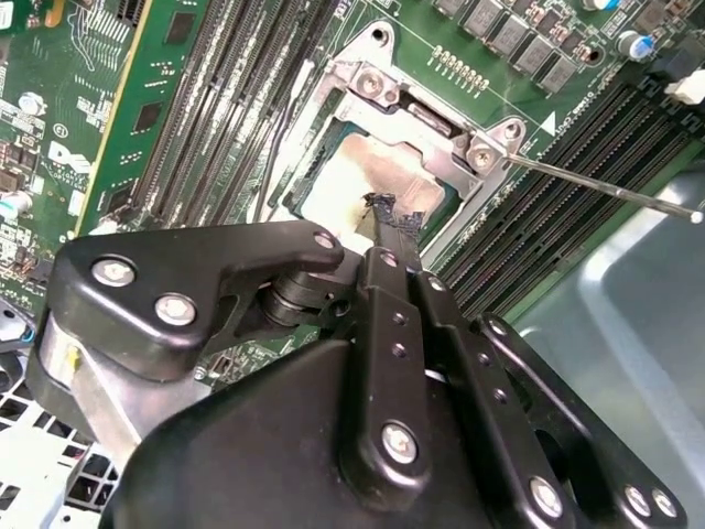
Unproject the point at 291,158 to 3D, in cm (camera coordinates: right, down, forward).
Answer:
(-2.2, -3.8, 15.9)

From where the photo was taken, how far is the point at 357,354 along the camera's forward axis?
0.082 metres

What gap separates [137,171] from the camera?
0.506 feet

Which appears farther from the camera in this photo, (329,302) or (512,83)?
(512,83)

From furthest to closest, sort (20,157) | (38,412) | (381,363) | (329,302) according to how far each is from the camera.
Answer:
(38,412)
(20,157)
(329,302)
(381,363)

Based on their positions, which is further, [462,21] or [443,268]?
[443,268]

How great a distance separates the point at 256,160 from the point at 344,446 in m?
0.121

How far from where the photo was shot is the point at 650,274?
15.7 cm

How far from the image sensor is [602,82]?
14.2 cm

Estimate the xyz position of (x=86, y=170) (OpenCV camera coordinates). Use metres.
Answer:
(-0.102, -0.036, 0.168)

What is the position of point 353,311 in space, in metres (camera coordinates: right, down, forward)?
(0.001, 0.012, 0.109)

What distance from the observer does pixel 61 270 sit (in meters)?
0.066

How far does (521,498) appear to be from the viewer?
0.205 feet

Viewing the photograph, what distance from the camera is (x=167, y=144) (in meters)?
0.155

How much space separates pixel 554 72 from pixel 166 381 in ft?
0.455

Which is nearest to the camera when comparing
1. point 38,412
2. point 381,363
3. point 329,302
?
point 381,363

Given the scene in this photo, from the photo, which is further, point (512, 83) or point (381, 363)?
point (512, 83)

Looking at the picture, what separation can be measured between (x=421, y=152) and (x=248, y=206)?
0.069m

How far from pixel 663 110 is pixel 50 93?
20.8cm

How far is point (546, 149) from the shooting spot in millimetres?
156

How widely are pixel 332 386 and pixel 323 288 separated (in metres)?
0.036

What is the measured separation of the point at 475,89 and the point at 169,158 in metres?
0.110

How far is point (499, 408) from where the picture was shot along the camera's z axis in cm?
8.0
